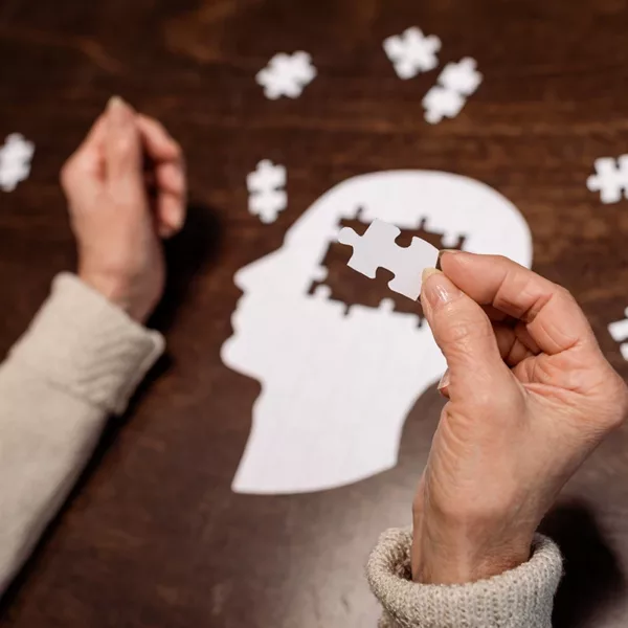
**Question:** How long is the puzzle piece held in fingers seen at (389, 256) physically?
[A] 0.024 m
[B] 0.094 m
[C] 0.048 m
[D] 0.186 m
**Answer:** [C] 0.048 m

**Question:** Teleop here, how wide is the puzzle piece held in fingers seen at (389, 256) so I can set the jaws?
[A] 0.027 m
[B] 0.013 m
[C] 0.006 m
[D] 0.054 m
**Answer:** [A] 0.027 m

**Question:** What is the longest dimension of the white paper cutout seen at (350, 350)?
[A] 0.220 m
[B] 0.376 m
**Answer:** [A] 0.220 m

